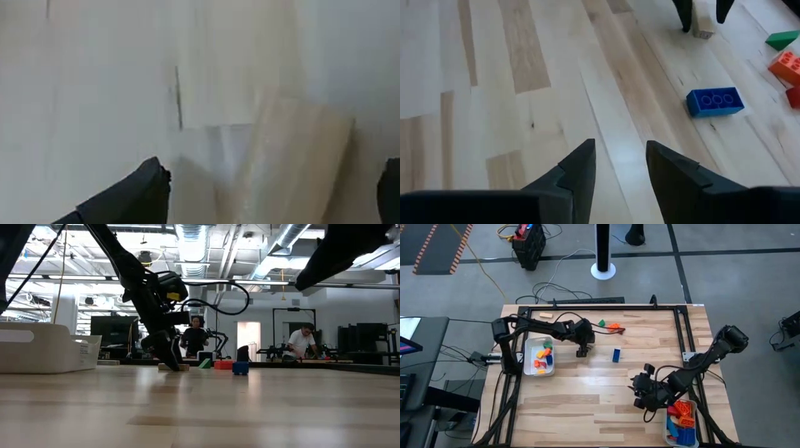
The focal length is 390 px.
[request] distance gripper fingertips→the tan wood bar located at [283, 207]?
[reply] 0.016 meters.
